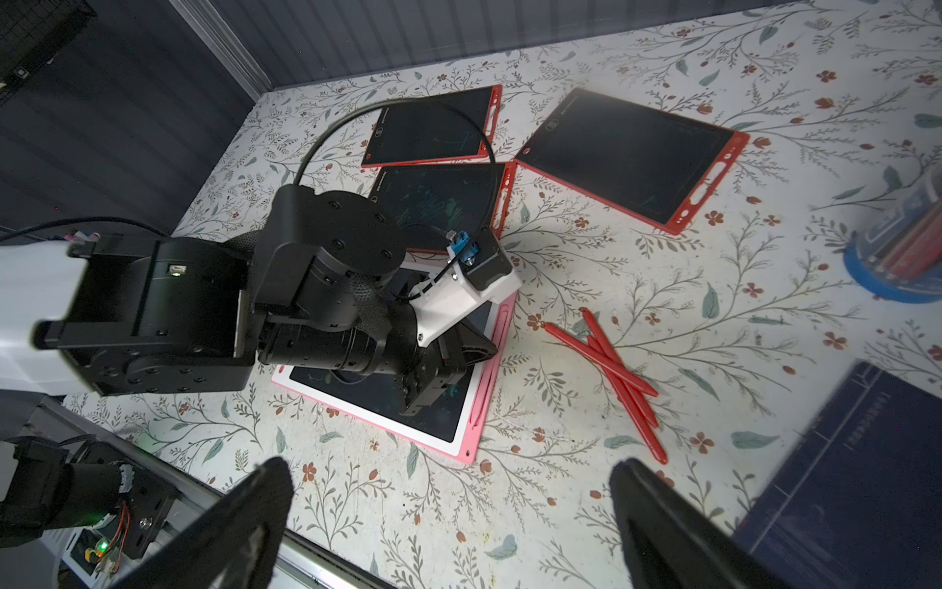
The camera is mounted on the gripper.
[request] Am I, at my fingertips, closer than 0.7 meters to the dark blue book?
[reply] yes
